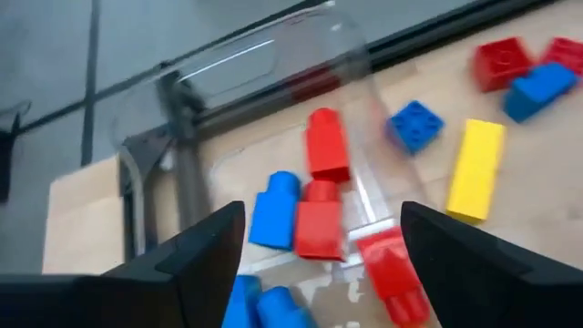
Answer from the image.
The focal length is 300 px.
Robot, how far up or down in your own frame do you need to shift to line up with the small blue brick at pixel 535,89?
a) down by 3.6 cm
b) up by 3.6 cm
b) up by 3.6 cm
What distance along the pointing axis separates the jaws from the small blue brick at pixel 535,89?
a) 23.9 cm
b) 11.4 cm
c) 105.2 cm
d) 50.1 cm
b) 11.4 cm
Is the small blue brick at pixel 535,89 sitting left or right of the fingertips?
a) left
b) right
b) right
